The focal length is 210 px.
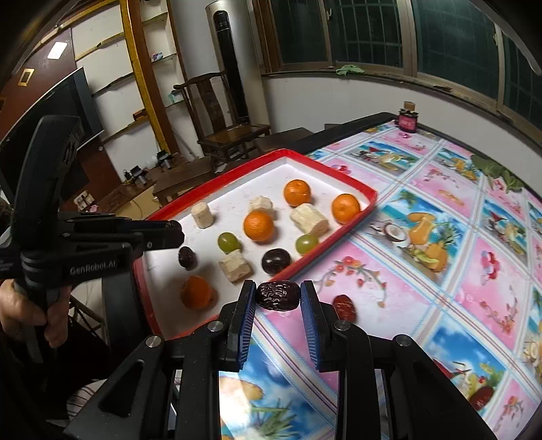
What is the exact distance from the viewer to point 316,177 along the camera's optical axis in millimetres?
317

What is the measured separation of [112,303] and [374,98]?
62.29 inches

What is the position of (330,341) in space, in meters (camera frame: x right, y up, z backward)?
(0.021, -0.042, -0.071)

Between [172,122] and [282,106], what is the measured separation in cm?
105.0

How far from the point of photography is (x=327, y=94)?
1.323 m

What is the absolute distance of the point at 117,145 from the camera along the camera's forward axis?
4.432 ft

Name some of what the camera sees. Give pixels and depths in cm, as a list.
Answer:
- flowery tablecloth [440, 271]: 18.0 cm
- tray [339, 176]: 28.4 cm
- loose red date [345, 306]: 16.5 cm
- dark plum [276, 261]: 19.9 cm
- small pink jar [408, 122]: 43.2 cm

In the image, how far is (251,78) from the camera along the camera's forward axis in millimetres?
1493

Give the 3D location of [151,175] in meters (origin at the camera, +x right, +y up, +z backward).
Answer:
(-1.069, 0.491, -1.501)

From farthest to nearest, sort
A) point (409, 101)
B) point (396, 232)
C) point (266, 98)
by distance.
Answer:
1. point (266, 98)
2. point (409, 101)
3. point (396, 232)

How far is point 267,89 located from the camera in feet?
5.653

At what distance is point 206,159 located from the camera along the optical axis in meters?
1.168

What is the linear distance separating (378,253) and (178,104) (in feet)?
6.592

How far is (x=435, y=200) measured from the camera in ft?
0.836

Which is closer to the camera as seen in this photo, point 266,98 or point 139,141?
point 139,141

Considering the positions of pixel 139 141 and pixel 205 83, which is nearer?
pixel 205 83

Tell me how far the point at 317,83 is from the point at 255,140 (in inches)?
29.04

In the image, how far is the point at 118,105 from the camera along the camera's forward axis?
45.61 inches
